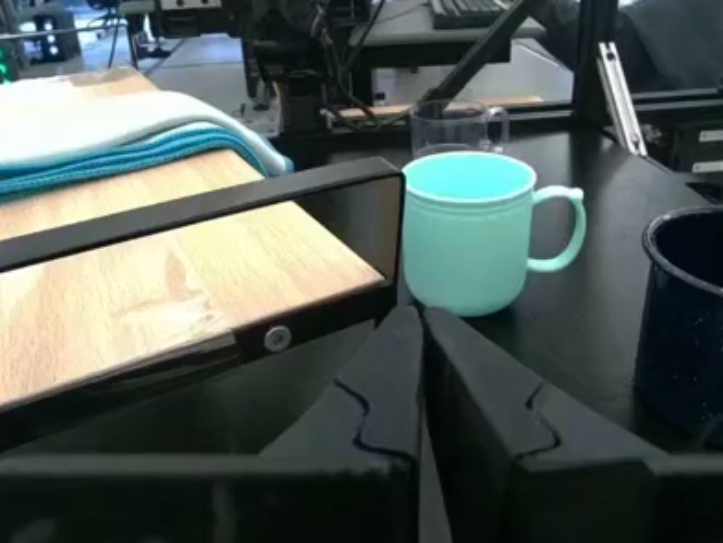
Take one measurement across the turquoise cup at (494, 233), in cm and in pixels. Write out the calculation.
Physical size ≈ 10.1 cm
Edges: (494, 155), (494, 310)
Apparent size = 310 − 155 = 155 px
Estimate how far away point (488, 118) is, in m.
0.58
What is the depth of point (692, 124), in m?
0.77
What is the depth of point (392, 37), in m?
1.08
